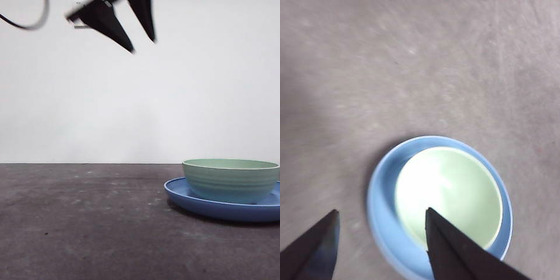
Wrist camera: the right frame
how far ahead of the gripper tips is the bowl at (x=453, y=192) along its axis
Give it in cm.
25.1 centimeters
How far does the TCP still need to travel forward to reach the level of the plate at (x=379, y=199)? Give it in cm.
21.7 centimeters
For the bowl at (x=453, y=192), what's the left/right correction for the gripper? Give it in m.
Right by 0.099 meters
